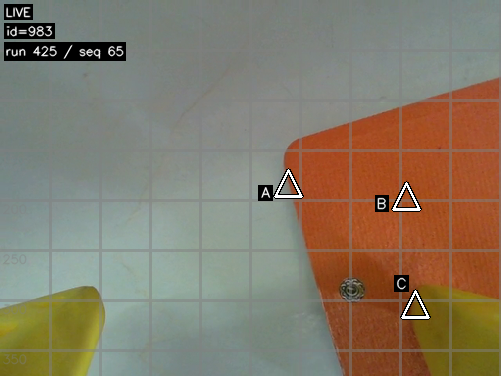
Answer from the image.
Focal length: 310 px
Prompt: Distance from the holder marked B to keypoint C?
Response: 3.3 cm

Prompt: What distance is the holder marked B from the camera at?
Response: 9.6 cm

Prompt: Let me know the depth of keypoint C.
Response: 9.2 cm

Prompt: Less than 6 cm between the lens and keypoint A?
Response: nope

